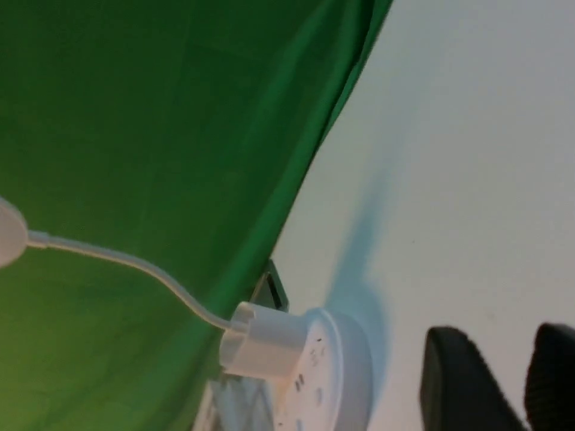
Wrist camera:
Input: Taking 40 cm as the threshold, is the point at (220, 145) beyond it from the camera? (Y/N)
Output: Y
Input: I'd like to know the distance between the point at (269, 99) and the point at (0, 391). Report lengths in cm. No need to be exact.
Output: 52
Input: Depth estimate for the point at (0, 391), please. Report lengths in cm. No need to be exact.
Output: 72
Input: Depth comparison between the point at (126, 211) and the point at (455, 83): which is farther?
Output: point at (126, 211)
